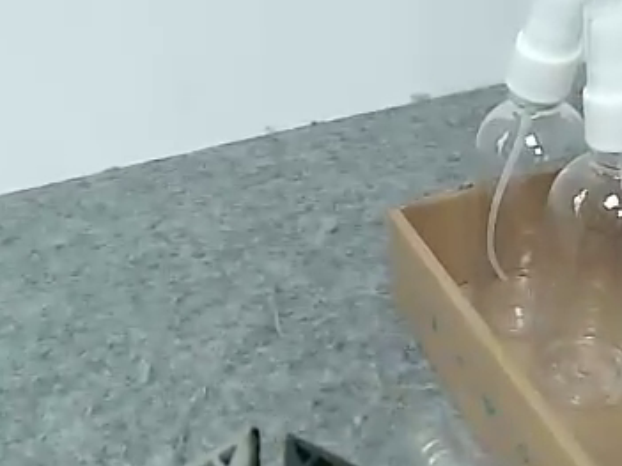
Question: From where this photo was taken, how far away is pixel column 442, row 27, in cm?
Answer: About 59.5 cm

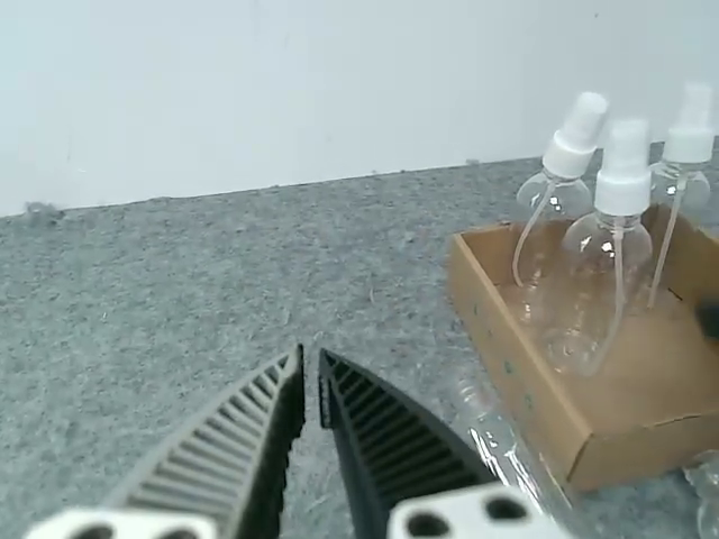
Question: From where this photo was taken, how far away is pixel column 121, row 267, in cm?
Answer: About 46.7 cm

